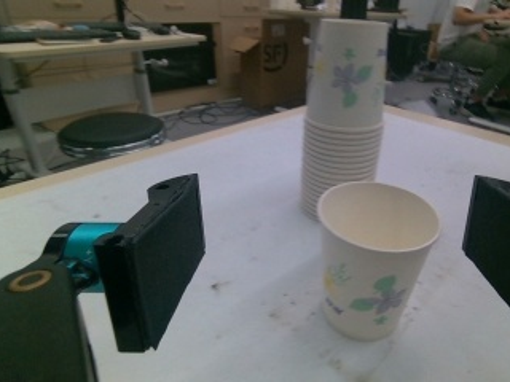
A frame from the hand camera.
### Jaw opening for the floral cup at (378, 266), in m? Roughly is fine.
Somewhere near 0.05 meters.

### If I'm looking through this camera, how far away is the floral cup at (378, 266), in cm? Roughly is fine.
Estimated at 18 centimeters.

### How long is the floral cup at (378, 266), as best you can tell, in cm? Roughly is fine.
Maybe 10 centimeters.

